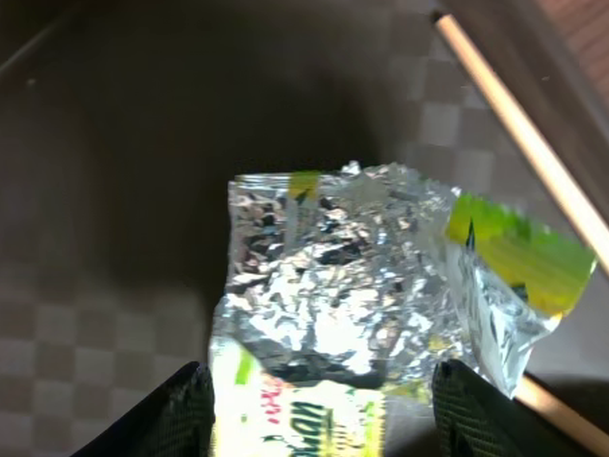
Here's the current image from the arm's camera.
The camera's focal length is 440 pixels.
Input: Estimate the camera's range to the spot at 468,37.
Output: 12.4 cm
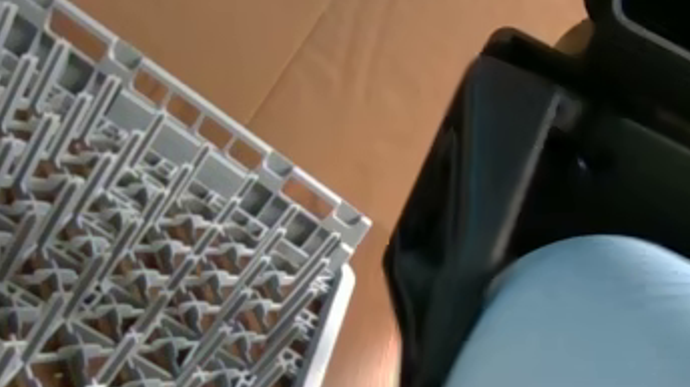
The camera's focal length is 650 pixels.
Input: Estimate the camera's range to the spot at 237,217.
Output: 75.6 cm
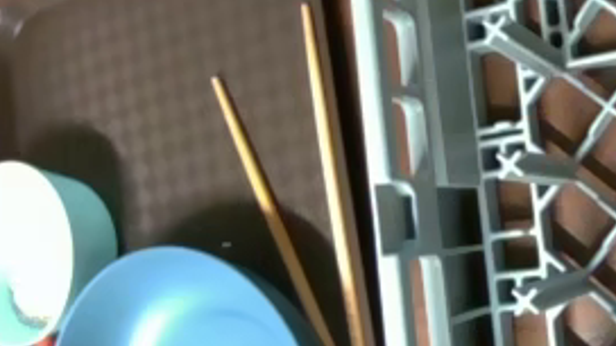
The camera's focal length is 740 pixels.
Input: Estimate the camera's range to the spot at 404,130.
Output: 32.5 cm
